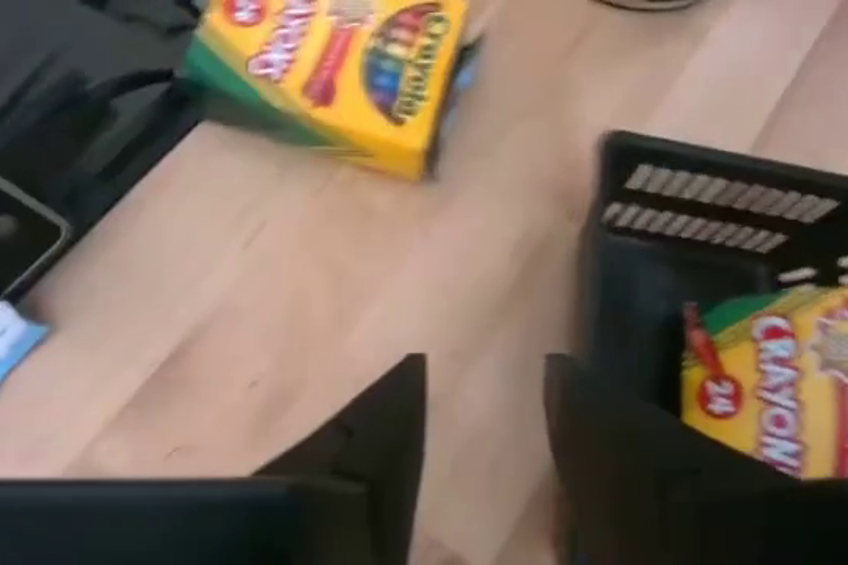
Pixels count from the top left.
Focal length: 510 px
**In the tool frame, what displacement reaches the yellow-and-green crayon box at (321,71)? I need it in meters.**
Left by 0.058 meters, up by 0.064 meters and forward by 0.113 meters

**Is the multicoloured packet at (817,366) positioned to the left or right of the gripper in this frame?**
Right

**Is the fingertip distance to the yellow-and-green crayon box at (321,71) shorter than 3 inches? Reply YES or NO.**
NO

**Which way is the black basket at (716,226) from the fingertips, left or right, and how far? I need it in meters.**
Right by 0.098 meters

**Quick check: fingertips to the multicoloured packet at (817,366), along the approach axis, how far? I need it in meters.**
~0.042 meters

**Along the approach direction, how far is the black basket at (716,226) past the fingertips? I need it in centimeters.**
~10.2 centimeters

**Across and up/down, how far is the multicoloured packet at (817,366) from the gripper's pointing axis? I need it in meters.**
Right by 0.105 meters and down by 0.023 meters

